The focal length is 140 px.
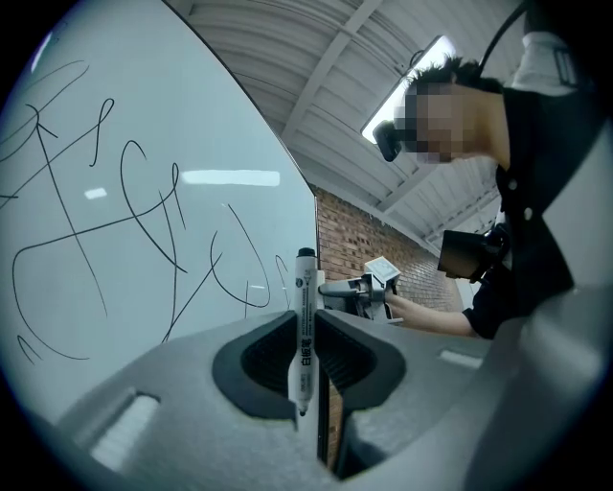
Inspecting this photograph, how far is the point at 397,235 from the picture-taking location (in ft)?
6.649

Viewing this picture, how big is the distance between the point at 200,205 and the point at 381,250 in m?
1.727

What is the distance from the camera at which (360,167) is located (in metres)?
1.641

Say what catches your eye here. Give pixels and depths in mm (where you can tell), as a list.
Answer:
- whiteboard (192, 116)
- white marker (305, 327): 98 mm
- scribbles (133, 217)

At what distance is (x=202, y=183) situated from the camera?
15.0 centimetres

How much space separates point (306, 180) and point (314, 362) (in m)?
0.593

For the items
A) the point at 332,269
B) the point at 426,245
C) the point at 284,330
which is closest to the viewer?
the point at 284,330

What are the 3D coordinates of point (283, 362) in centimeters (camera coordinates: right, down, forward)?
(-1.7, 8.1, 8.2)

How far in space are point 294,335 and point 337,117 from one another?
175.7 centimetres

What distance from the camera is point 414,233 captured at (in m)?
2.564

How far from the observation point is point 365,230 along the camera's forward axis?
156.1 cm

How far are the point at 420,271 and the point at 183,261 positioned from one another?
106.26 inches

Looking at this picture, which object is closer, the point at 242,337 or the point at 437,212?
the point at 242,337

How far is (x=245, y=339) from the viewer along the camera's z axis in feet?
0.209

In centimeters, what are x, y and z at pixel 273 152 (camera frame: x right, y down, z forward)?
(-9.4, -25.6, 35.8)

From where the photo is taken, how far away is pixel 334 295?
288 mm

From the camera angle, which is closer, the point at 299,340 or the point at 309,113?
the point at 299,340

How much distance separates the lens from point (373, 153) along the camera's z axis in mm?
1478
